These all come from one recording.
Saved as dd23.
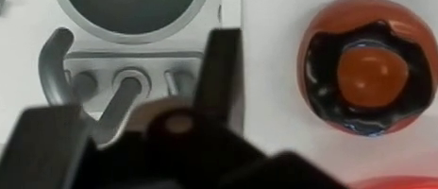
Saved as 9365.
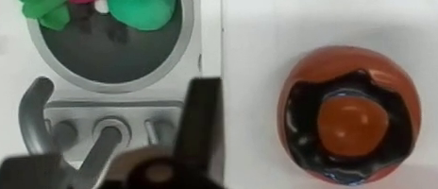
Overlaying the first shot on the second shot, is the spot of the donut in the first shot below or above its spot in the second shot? above
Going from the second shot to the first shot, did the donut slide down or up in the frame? up
